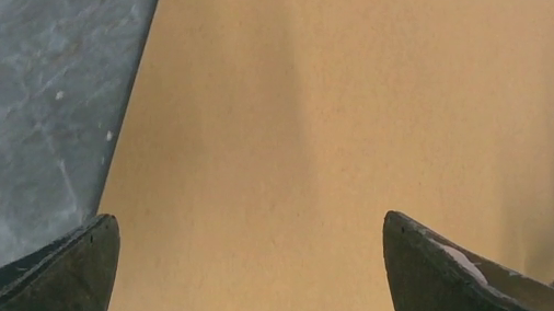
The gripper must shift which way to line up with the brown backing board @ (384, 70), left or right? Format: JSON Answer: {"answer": "right"}
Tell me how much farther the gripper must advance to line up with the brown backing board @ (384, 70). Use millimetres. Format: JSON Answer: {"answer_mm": 138}
